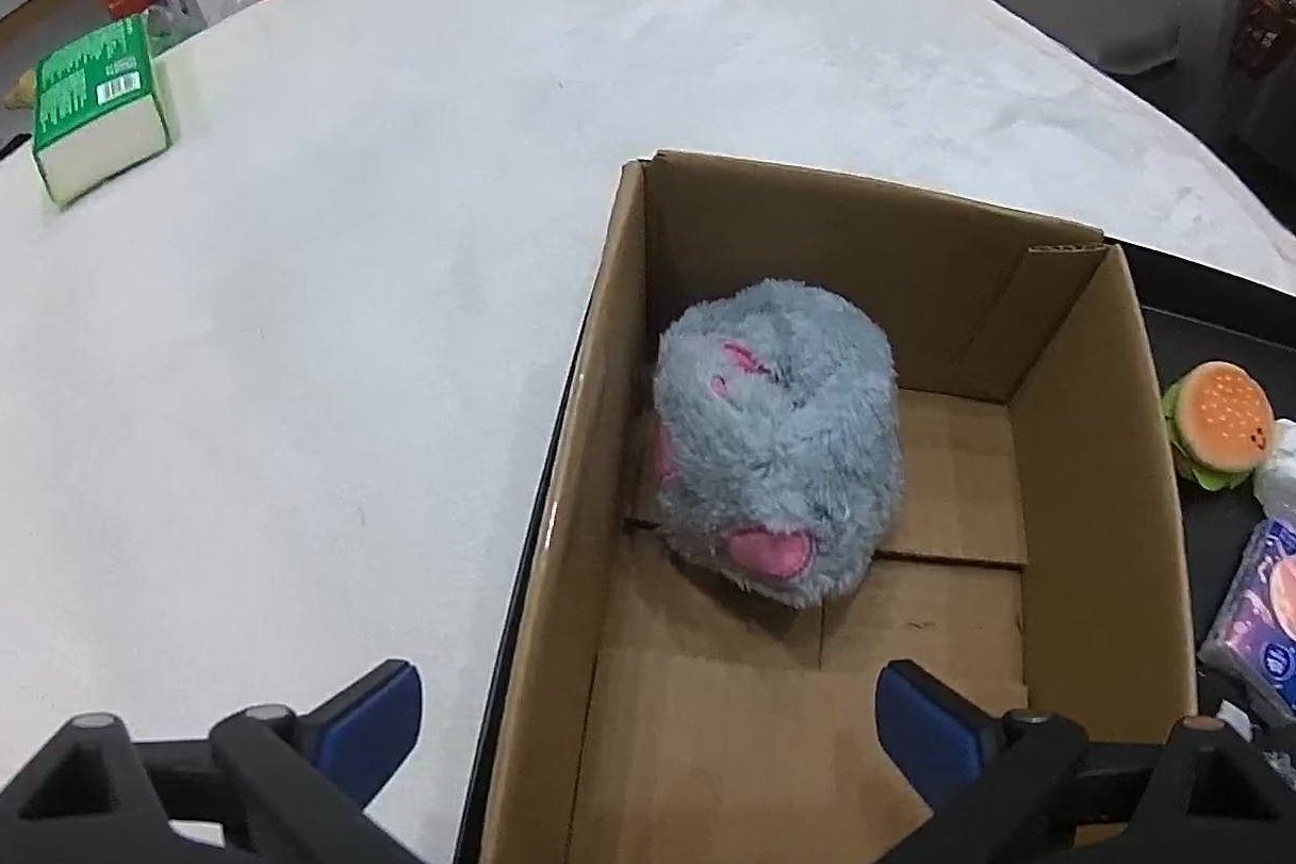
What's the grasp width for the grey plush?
2.7 in
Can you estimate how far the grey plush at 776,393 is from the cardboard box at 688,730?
4.1 in
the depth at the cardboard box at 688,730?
9.2 in
